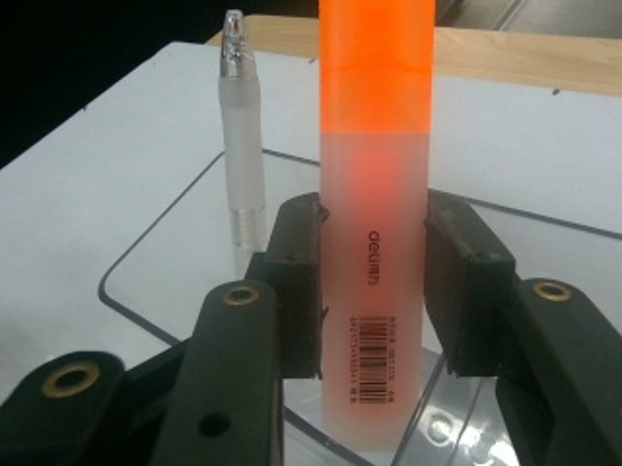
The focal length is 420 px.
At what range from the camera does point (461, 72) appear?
33.3cm

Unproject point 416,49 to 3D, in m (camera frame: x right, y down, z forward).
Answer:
(0.020, -0.035, 0.079)

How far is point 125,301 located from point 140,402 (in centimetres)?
20.1

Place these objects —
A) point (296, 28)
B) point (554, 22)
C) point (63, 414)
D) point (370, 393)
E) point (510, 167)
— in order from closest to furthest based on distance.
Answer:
point (63, 414)
point (370, 393)
point (510, 167)
point (296, 28)
point (554, 22)

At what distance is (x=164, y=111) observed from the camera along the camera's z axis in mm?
383

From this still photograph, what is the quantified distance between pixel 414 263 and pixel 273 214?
0.177m

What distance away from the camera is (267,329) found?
64 millimetres

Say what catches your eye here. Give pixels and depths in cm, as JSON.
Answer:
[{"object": "upright orange highlighter", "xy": [376, 195], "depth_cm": 8.5}]

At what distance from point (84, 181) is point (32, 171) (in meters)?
0.068

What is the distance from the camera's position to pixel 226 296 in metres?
0.073

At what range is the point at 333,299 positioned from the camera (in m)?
0.093

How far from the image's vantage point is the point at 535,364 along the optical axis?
0.194 ft

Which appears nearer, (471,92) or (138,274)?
(138,274)

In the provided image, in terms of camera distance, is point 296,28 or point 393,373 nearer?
point 393,373

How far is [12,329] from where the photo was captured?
26.2 cm

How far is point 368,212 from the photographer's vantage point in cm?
8.4

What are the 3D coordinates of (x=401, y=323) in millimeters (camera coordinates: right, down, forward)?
(20, 20, 92)

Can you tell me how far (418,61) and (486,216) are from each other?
0.508 feet
